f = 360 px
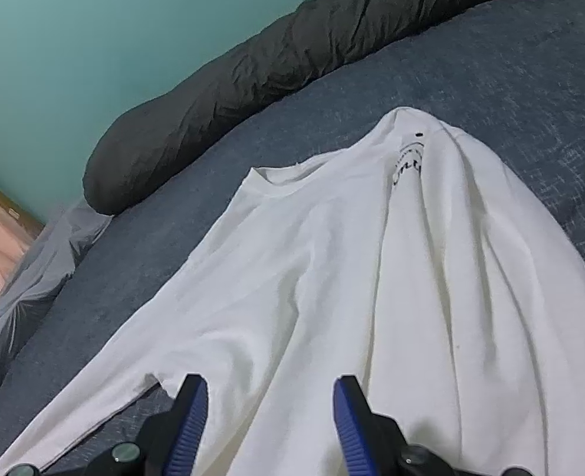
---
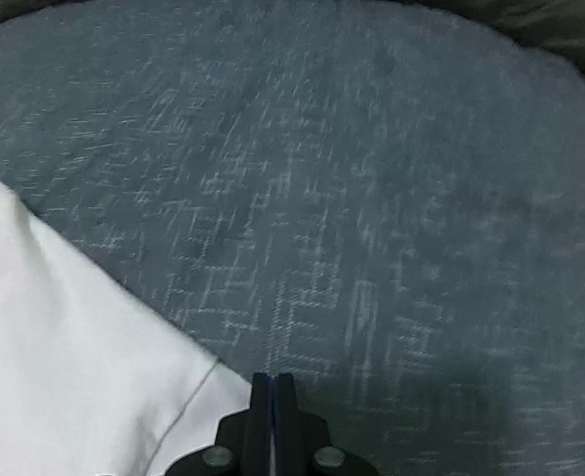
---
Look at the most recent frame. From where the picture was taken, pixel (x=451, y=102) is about 23.5 cm away.
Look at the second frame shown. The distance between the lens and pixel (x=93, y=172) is 17.6 cm.
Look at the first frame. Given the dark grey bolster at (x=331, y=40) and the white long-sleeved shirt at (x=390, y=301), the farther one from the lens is the dark grey bolster.
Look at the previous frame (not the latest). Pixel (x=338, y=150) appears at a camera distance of 43.6 cm.
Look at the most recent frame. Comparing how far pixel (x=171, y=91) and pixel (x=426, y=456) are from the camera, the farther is pixel (x=171, y=91).
